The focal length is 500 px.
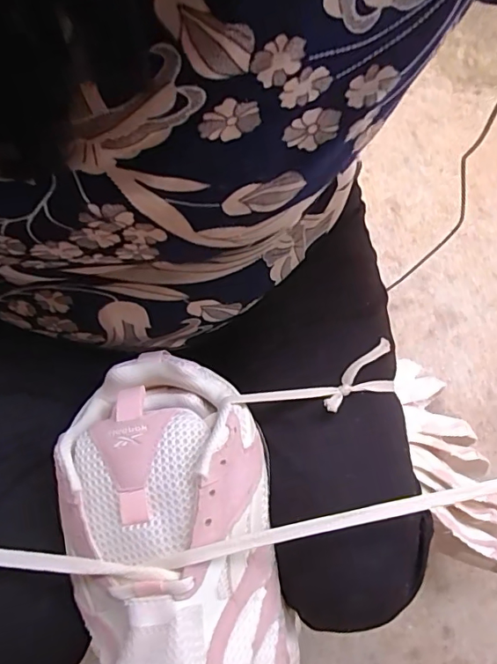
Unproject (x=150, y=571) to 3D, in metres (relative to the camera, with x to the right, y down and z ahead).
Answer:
(-0.052, 0.129, 0.261)

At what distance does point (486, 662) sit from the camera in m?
0.657

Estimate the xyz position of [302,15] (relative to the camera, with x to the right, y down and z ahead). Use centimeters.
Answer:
(1.9, -11.2, 18.3)

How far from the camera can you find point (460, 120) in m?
1.050

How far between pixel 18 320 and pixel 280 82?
23.2 cm

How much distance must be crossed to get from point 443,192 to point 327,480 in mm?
828

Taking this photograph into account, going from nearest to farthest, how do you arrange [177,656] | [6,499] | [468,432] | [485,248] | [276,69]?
[276,69] → [177,656] → [6,499] → [468,432] → [485,248]

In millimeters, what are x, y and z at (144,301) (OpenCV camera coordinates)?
(-66, -19, 324)

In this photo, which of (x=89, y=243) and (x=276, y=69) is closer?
(x=276, y=69)

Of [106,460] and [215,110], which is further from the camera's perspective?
[106,460]

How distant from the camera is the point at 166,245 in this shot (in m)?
0.257

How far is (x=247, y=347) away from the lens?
360 millimetres

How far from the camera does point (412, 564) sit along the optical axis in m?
0.313

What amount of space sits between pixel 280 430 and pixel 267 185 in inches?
6.16

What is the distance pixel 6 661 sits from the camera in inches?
11.27

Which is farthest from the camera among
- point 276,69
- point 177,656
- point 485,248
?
point 485,248

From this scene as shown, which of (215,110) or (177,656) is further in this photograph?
(177,656)

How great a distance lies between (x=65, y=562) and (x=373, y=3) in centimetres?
29.6

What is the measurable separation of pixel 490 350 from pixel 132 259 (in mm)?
757

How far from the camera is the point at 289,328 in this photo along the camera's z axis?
36.4 cm

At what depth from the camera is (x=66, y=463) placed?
27.5cm

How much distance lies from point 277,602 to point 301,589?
0.018m

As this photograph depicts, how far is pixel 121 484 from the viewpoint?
0.273 metres
